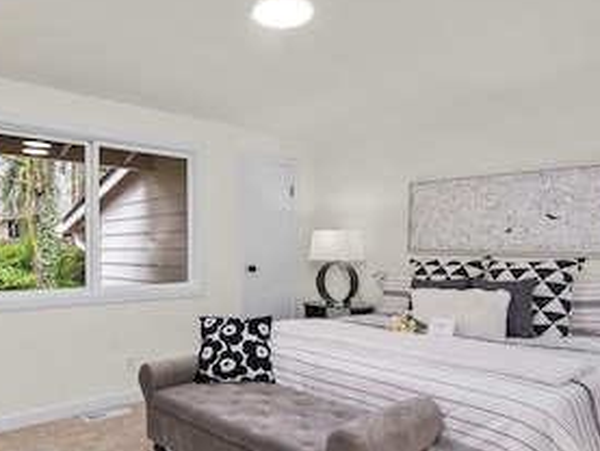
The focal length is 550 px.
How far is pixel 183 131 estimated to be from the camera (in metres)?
4.30

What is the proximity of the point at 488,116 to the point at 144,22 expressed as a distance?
8.56ft

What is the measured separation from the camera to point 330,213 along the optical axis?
5260 millimetres

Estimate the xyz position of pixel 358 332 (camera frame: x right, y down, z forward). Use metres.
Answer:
(0.32, 0.64, 3.24)

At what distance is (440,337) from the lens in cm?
309

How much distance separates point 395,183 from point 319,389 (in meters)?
2.50

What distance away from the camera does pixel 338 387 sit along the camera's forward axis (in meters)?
2.51

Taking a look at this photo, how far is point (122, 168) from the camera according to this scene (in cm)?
406

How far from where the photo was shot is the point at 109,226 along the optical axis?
3.94m

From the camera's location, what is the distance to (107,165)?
13.0 ft

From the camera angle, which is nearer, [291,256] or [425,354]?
[425,354]

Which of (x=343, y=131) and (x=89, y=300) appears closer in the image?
(x=89, y=300)

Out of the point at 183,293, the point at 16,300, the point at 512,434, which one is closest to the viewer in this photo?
the point at 512,434

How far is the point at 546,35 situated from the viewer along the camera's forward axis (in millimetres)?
2989

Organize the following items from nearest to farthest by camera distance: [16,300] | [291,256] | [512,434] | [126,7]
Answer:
[512,434] → [126,7] → [16,300] → [291,256]

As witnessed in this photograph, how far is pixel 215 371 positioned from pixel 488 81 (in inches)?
99.1

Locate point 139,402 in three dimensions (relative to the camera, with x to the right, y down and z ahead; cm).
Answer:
(-120, 130, 384)

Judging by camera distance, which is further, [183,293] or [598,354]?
[183,293]

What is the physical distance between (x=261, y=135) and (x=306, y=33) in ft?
6.93

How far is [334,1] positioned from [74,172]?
7.45 feet

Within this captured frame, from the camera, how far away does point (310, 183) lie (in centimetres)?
541

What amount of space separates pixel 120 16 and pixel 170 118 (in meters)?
1.71

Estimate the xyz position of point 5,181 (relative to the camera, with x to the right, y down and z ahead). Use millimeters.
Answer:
(-1966, -289, 3447)
